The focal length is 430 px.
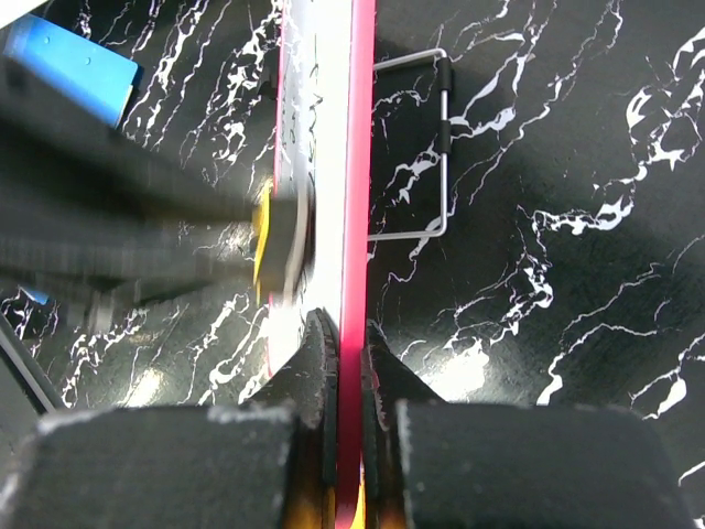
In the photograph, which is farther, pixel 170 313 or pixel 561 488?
pixel 170 313

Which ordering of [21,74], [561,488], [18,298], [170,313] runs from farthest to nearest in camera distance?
[18,298], [170,313], [21,74], [561,488]

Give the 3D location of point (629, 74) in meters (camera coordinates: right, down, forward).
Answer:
(0.191, -0.136, 0.298)

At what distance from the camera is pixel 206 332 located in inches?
17.03

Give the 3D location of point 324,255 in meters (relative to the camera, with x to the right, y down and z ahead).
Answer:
(-0.011, -0.005, 0.144)

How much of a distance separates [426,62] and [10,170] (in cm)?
30.7

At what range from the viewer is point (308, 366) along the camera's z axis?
0.102m

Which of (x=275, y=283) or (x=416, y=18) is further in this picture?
(x=416, y=18)

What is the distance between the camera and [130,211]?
0.606ft

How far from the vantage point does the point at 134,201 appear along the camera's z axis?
18.2cm

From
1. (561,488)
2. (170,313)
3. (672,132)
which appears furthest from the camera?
(170,313)

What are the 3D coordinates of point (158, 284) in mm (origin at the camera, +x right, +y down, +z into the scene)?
(-90, 7, 195)

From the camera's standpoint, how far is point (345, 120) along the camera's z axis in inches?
4.87

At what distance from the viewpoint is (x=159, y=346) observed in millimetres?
456

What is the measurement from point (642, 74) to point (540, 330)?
0.628 ft

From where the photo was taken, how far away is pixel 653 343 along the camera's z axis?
0.284 metres

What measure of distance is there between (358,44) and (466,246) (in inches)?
9.32

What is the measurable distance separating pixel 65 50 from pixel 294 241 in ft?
1.869

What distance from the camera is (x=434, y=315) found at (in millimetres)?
343

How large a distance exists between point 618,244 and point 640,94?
0.105 meters

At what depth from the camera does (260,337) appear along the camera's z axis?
0.406 meters

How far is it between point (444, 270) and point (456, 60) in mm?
171

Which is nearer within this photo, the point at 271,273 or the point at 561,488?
the point at 561,488
